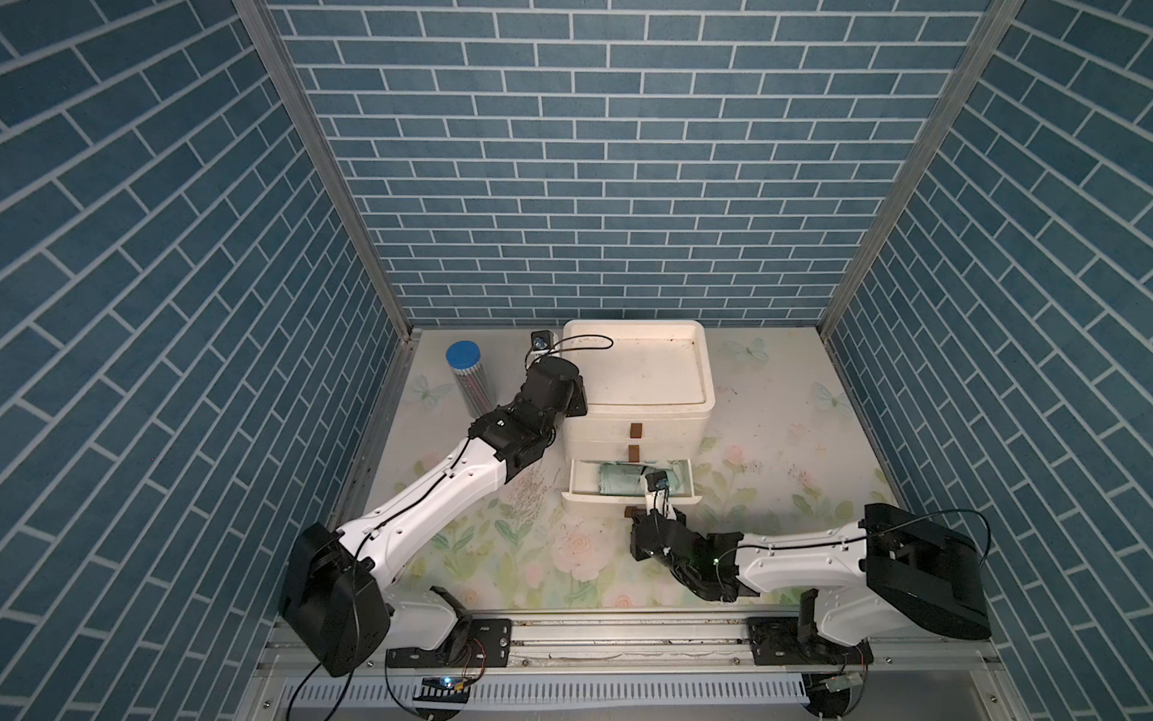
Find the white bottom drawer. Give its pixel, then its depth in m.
(585, 480), 0.942 m
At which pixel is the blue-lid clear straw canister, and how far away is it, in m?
(464, 355), 0.903 m
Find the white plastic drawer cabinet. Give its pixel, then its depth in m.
(648, 383), 0.814 m
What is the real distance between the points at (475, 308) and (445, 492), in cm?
82.0
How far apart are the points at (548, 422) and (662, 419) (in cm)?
24.2
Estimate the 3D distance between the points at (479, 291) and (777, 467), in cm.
85.3
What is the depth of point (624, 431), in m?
0.801
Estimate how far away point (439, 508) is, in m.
0.474
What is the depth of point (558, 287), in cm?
117.0
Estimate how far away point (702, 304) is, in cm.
121.3
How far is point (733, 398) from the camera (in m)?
1.098
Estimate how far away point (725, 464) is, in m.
0.982
